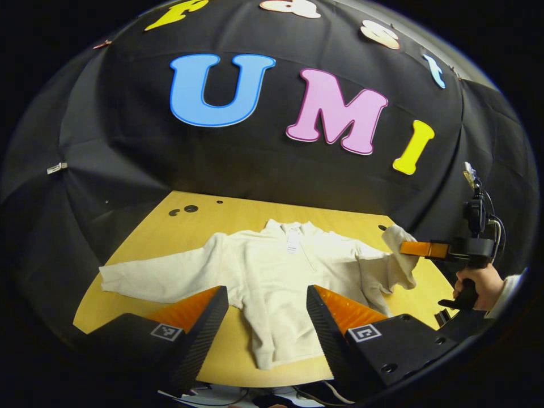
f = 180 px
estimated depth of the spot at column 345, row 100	48.8 centimeters
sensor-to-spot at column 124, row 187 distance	59.3 centimeters
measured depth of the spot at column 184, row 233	52.5 centimeters
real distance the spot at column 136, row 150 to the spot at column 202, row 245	51.7 centimeters
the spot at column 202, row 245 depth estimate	49.3 centimeters
